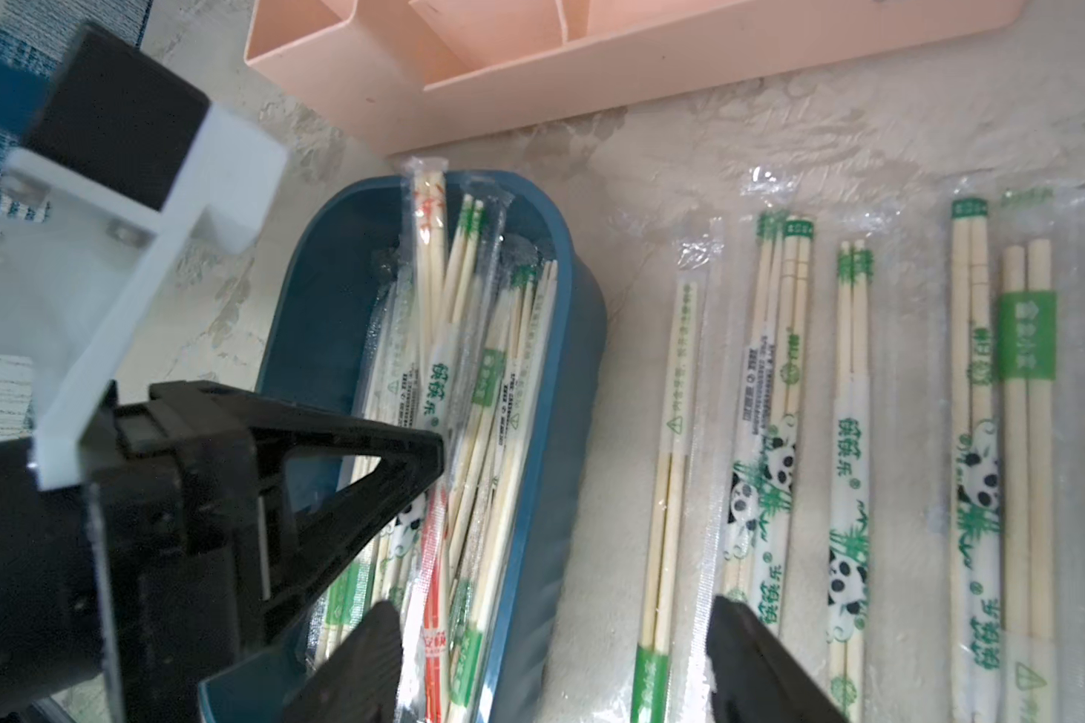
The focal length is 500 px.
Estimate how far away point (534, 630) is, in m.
0.192
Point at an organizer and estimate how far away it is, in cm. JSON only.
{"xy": [440, 29], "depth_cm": 25.8}
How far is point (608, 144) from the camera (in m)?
0.259
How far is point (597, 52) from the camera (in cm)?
22.0
